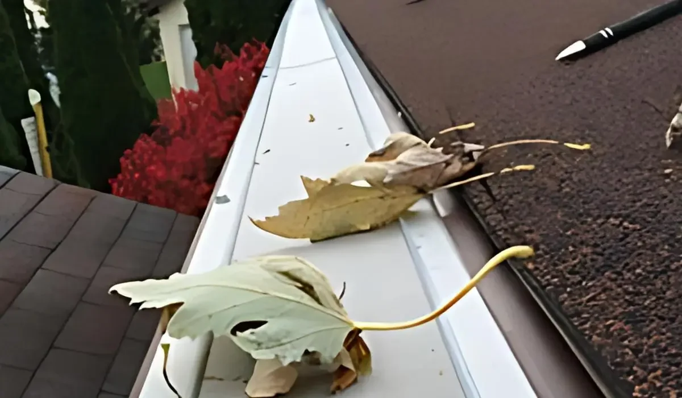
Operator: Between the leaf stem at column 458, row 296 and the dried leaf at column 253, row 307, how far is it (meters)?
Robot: roughly 0.090 m
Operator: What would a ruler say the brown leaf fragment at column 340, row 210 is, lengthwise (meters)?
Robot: roughly 0.088 m
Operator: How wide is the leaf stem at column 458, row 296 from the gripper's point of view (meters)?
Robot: roughly 0.003 m
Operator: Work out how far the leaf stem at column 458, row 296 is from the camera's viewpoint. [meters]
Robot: roughly 0.363 m
